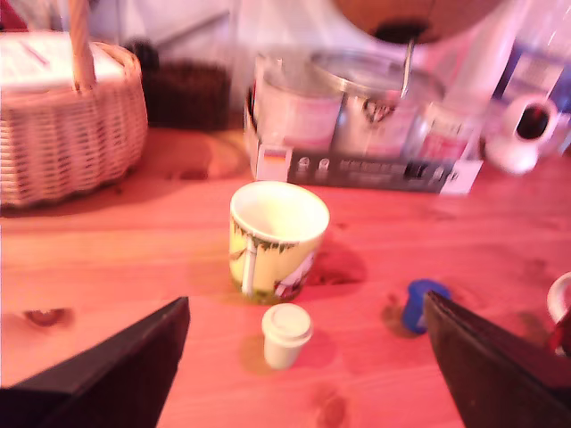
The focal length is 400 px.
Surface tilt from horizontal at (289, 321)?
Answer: ~0 degrees
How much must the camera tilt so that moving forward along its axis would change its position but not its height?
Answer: ~35 degrees
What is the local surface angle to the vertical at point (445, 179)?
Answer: ~2 degrees
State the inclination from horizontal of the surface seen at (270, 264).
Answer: ~86 degrees
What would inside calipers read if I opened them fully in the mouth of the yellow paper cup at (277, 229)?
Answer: ~76 millimeters
